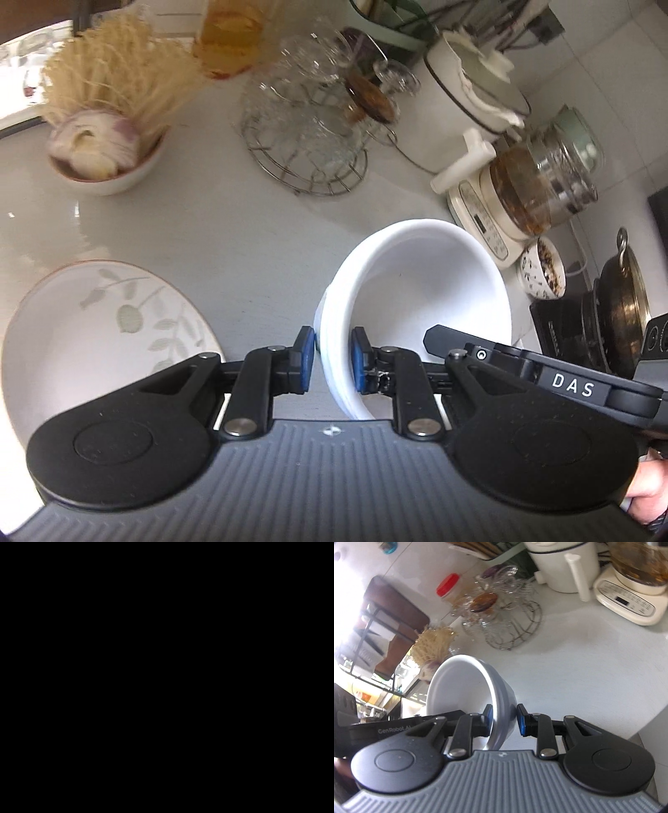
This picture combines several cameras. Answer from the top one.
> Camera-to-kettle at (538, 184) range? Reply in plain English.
Maybe 386 mm.
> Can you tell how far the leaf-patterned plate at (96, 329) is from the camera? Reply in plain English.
It's roughly 191 mm from the lens.
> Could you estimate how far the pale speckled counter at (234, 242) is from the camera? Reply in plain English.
288 mm.
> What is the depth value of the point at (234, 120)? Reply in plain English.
Maybe 336 mm.
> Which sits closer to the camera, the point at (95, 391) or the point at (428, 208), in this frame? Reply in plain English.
The point at (95, 391) is nearer the lens.
